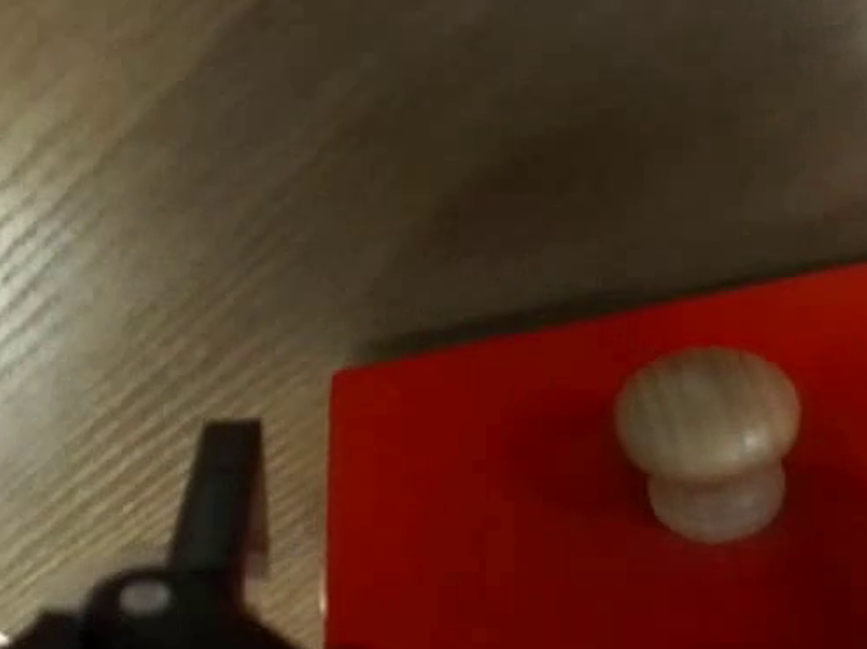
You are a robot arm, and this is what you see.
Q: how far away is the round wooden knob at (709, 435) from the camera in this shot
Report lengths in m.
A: ~0.167 metres
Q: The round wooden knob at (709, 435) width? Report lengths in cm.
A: ~2.3 centimetres
